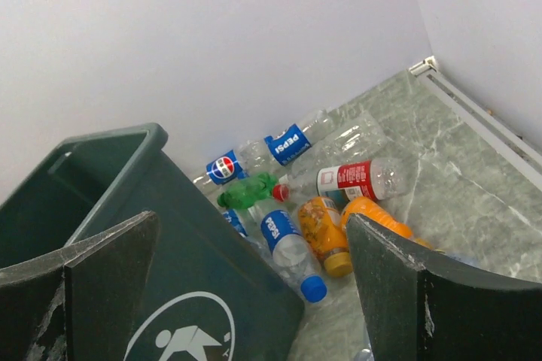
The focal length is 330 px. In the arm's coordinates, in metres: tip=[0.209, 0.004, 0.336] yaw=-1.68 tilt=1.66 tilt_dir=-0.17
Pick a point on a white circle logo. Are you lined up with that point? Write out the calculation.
White circle logo: at (181, 335)
Spot straight below the gripper: below the image
Error right in the image ≈ -0.158 m
Error up in the image ≈ 0.017 m
Image right, in the arm's axes = (cos(yaw), sin(yaw)) = (cos(-1.68), sin(-1.68)) = (-0.109, -0.994)
Image up, in the arm's axes = (-sin(yaw), cos(yaw)) = (0.994, -0.109)
Move = error right * image right + error up * image up = -0.158 * (-0.109, -0.994) + 0.017 * (0.994, -0.109) = (0.034, 0.155) m
New position = tip + move = (0.209, 0.004) + (0.034, 0.155) = (0.243, 0.159) m
Distance to move = sqrt(0.034^2 + 0.155^2) = 0.159 m
Lined up (within 0.02 m)? 0.159 >= 0.02, so no
